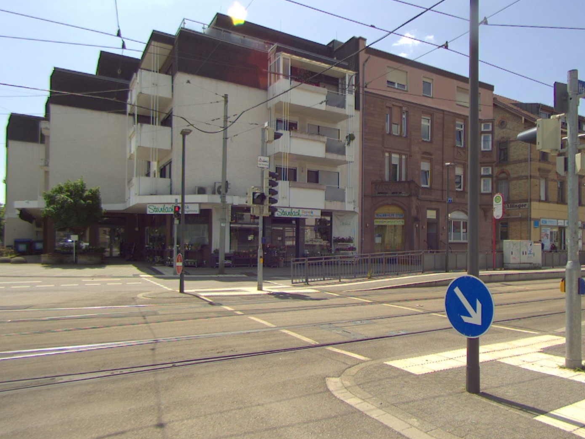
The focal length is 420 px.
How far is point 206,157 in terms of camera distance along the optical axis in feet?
76.4

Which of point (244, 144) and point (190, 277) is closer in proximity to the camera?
point (190, 277)

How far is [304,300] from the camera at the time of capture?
1018 centimetres

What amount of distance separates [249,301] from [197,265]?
1313 cm

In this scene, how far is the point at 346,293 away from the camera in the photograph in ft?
38.1

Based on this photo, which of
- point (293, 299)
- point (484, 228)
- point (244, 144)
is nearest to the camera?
point (293, 299)

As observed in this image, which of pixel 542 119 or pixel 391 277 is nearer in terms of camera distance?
pixel 542 119

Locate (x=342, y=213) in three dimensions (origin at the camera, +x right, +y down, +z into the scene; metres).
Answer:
(3.37, -0.35, 27.59)

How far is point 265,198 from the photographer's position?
13026 mm

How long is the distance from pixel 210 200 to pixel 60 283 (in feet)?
34.1

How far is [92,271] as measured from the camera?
62.3ft

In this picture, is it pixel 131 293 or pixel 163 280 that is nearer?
pixel 131 293

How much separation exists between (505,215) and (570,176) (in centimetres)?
3903

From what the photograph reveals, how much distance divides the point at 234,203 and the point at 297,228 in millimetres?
4309

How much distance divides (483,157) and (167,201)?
2576 centimetres

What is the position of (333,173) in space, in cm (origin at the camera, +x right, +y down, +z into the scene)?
(276, -290, 2742)

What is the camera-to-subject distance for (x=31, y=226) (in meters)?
39.9

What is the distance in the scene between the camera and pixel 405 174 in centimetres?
3041

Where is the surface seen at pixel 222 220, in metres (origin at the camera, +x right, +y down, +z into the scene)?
(-3.41, 0.03, 20.51)

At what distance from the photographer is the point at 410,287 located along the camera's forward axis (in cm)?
1322

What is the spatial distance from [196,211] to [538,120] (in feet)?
70.4

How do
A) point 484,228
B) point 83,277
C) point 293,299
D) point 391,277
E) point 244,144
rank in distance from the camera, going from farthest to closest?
point 484,228, point 244,144, point 83,277, point 391,277, point 293,299

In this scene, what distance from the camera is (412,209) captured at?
2820cm
